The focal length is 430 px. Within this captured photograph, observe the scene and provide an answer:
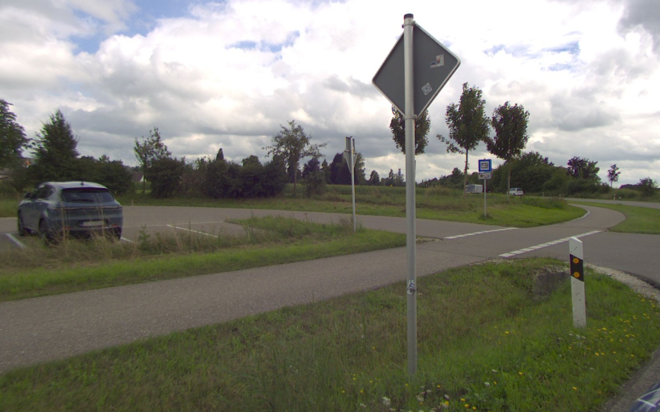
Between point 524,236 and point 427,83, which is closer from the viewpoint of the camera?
point 427,83

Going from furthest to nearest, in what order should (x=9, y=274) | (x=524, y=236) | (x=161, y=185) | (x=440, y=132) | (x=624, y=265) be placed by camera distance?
(x=161, y=185), (x=440, y=132), (x=524, y=236), (x=624, y=265), (x=9, y=274)

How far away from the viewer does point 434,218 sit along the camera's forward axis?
69.4 feet

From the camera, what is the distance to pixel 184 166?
3027cm

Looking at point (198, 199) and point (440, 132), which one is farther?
point (198, 199)

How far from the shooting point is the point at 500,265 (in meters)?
9.23

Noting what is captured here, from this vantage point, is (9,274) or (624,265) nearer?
(9,274)

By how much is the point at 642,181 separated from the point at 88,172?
82.6 metres

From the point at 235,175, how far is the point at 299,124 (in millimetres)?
5686

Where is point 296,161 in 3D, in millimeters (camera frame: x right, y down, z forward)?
(-2402, -3046, 30354)

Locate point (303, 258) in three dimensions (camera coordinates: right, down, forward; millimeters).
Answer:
(-611, 1154, 9862)

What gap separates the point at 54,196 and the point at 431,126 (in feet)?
76.0

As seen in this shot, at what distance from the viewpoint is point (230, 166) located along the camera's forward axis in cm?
2999

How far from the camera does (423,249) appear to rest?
11.5 m

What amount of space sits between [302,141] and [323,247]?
67.0 feet

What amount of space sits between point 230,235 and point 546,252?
841cm

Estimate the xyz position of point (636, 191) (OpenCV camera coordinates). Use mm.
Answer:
(53981, -2524, 78940)

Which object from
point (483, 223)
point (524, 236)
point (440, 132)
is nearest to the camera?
point (524, 236)

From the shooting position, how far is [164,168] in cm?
2938

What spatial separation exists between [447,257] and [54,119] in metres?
31.0

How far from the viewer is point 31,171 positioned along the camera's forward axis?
30248 mm

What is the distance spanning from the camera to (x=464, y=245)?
12.1 meters

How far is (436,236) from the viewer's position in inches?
573
